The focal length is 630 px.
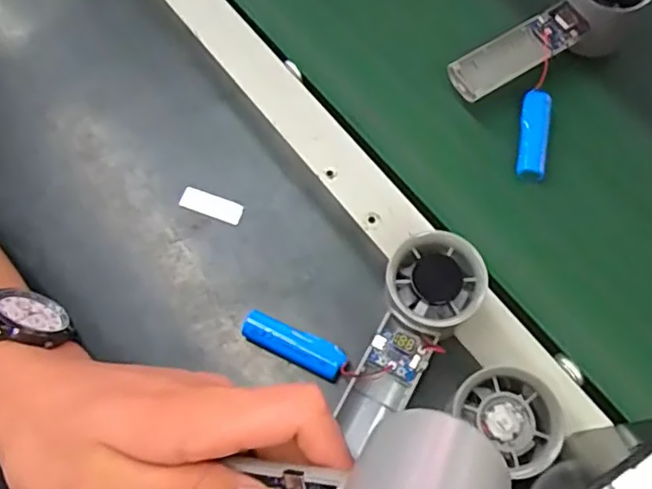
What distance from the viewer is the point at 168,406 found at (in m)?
0.238

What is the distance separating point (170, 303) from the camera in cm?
42.6

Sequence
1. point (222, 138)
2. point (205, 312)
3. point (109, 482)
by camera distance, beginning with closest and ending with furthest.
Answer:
point (109, 482) < point (205, 312) < point (222, 138)

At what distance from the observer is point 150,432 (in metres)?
0.232

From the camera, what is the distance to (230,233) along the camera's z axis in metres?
0.440

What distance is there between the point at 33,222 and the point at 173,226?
104 millimetres

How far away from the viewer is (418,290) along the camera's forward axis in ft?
1.201

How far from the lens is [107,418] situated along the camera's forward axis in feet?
0.769

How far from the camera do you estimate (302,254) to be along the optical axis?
1.427 ft

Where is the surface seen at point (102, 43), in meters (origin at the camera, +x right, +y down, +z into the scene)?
(-0.180, -0.162, 0.500)

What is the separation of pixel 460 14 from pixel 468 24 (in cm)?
1.1

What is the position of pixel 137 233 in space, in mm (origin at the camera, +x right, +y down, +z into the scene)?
(-133, -8, 443)

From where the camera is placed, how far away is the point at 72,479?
227mm

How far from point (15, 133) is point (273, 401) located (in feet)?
1.145

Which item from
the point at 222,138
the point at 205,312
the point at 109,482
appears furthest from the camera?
the point at 222,138

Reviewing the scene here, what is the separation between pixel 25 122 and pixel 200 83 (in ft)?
0.454

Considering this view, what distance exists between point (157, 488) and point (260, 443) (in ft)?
0.130

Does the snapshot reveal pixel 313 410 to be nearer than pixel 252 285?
Yes

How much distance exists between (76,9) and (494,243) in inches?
15.20

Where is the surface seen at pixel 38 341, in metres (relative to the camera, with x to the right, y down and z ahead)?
(-0.132, 0.044, 0.287)

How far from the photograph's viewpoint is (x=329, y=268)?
43.3 cm

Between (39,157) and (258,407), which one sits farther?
(39,157)

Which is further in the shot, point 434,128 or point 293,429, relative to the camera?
point 434,128
